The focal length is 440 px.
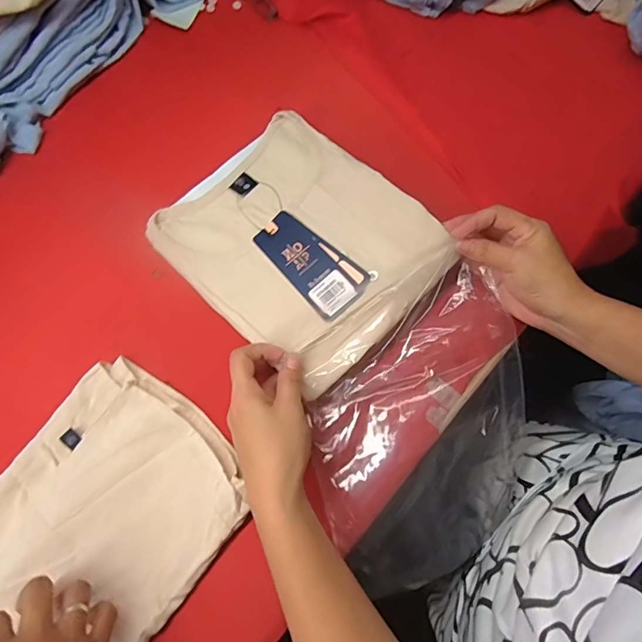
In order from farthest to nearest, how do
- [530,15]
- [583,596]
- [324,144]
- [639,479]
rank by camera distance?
1. [530,15]
2. [324,144]
3. [639,479]
4. [583,596]

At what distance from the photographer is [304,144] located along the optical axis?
478 millimetres

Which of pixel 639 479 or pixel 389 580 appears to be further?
pixel 389 580

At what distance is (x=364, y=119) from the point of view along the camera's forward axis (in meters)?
0.523

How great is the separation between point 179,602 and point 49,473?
162mm

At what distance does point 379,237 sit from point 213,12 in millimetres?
420

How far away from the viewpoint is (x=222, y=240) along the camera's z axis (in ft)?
1.449

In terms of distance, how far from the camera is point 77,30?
52.8cm

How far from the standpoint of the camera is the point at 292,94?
1.822 feet

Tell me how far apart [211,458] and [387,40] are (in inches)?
20.32

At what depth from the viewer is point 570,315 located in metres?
0.352

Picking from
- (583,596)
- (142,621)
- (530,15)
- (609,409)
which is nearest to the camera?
(583,596)

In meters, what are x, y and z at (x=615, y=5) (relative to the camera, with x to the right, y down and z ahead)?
(0.354, -0.378, 0.528)

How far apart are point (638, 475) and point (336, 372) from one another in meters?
0.224

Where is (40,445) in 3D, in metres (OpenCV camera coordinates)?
(-0.256, 0.114, 0.402)

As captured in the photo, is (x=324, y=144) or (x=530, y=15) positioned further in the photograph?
(x=530, y=15)

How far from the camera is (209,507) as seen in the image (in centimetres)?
37.9

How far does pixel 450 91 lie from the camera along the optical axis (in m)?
0.503

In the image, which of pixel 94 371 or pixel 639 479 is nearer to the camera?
pixel 639 479

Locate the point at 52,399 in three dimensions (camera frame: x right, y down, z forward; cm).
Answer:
(-27.4, 8.0, 45.0)

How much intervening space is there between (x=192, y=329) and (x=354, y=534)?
0.851ft

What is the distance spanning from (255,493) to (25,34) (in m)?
0.542

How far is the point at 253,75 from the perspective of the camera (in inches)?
22.37
